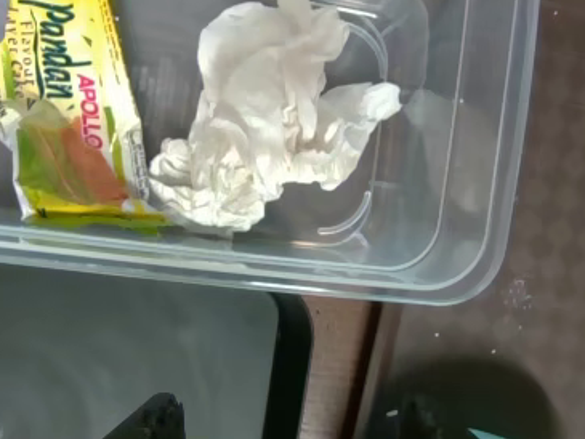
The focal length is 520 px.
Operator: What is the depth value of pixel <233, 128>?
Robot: 207 millimetres, roughly.
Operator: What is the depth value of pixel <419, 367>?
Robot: 258 millimetres, roughly.
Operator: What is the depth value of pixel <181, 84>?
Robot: 238 millimetres, roughly.
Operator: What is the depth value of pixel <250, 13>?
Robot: 230 millimetres, roughly.
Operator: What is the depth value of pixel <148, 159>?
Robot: 234 millimetres, roughly.
